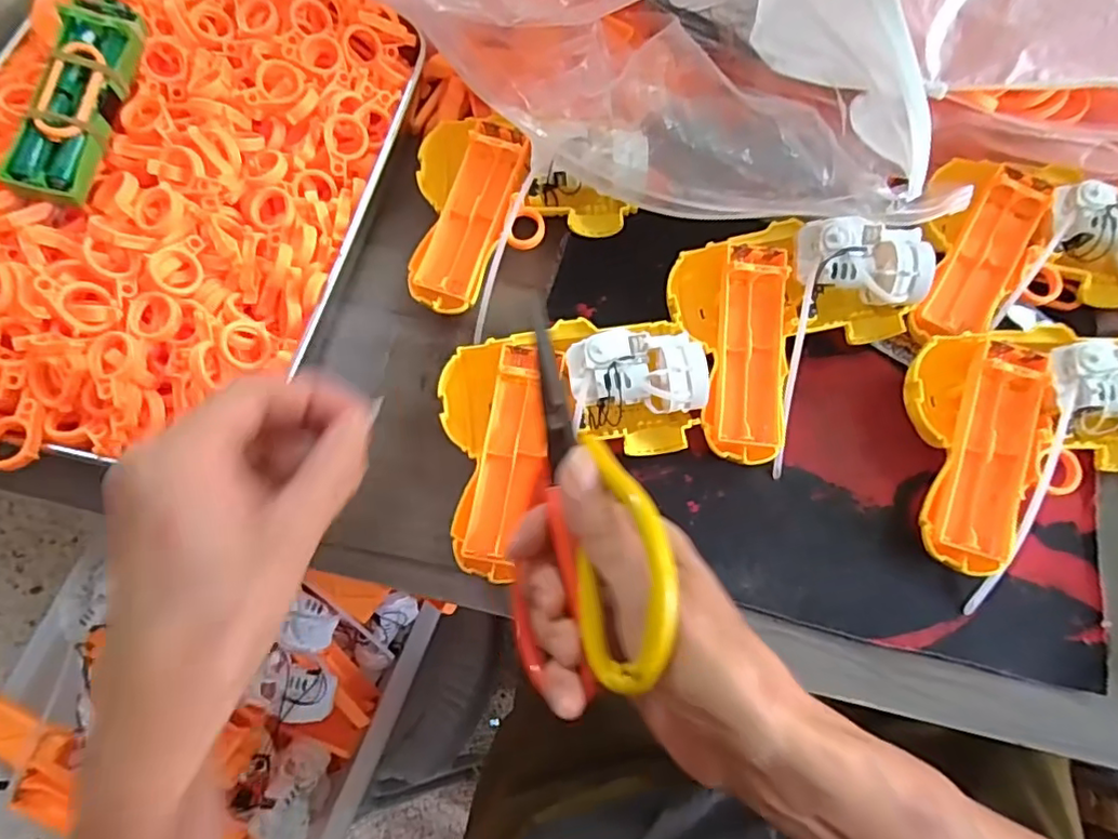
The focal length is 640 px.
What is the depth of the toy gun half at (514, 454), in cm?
32.6
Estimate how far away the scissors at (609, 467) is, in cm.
25.2
